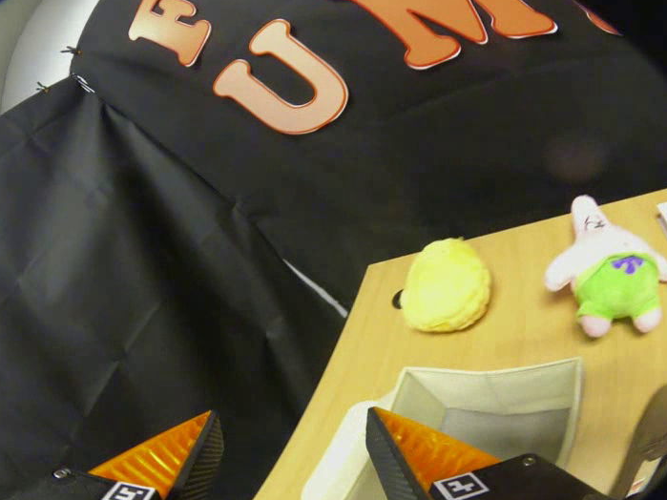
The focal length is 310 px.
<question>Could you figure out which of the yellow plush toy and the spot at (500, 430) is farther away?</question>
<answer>the yellow plush toy</answer>
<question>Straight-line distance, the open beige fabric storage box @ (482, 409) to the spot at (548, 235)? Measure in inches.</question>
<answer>15.7 inches</answer>
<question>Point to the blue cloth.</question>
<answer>not found</answer>
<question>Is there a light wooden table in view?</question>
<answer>yes</answer>
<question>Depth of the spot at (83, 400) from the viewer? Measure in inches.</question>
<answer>21.7 inches</answer>
